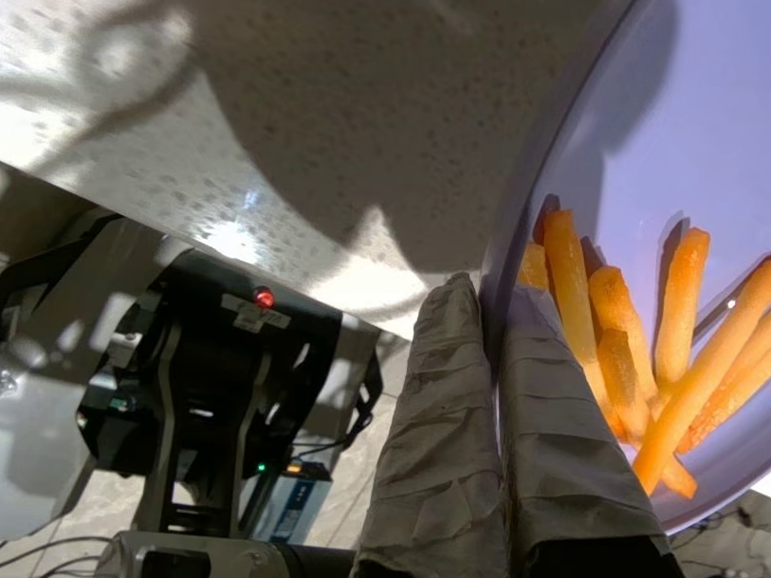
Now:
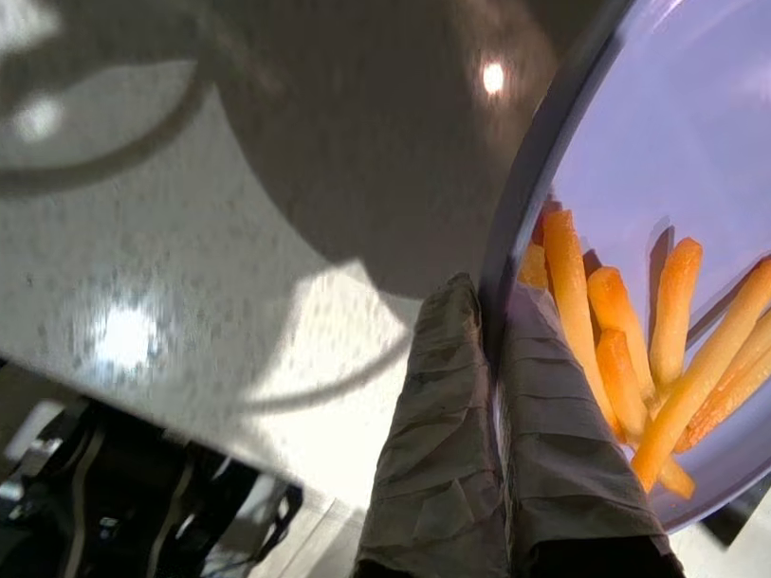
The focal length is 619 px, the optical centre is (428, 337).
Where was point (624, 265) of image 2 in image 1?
moved
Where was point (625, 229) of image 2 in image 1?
moved
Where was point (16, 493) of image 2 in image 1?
[111, 384]
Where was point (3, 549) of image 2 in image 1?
[115, 439]
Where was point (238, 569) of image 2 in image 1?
[326, 453]
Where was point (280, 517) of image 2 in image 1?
[362, 402]
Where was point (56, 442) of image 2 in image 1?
[137, 335]
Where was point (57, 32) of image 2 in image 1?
out of view
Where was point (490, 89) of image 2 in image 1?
out of view
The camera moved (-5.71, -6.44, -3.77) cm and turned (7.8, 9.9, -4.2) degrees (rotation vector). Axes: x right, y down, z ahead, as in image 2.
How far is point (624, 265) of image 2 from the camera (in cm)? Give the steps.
Match in image 1: it moved, so can't triangulate
Depth by eye ≈ 16.1 cm
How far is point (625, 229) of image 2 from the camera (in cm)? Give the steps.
Match in image 1: it moved, so can't triangulate
Depth by eye ≈ 15.5 cm
